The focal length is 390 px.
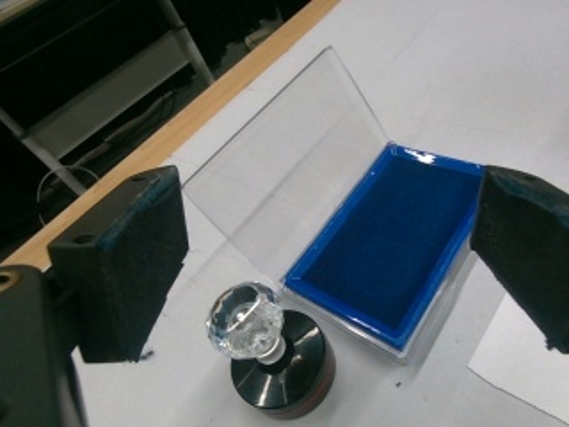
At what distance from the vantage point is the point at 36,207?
5.187ft

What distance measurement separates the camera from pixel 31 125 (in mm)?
1431

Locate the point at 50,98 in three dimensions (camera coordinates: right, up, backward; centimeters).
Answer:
(-84.2, 41.5, -144.5)

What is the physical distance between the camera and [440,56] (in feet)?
1.193

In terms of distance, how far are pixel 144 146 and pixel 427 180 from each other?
35.4cm

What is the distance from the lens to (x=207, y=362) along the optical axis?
0.239 m

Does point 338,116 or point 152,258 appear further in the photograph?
point 338,116

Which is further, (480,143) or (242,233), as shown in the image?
(480,143)

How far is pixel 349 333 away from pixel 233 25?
2139 millimetres

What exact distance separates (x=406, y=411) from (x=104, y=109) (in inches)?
66.53

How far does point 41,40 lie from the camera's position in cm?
136.6

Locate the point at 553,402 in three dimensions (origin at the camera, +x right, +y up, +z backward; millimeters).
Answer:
(120, -85, -163)

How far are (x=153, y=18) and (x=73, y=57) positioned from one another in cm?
35.9

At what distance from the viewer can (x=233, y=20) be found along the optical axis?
2.041 metres

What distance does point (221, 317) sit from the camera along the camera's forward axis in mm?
169

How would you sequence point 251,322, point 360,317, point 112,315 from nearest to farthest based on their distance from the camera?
point 112,315, point 251,322, point 360,317

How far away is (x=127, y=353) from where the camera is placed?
0.249 ft
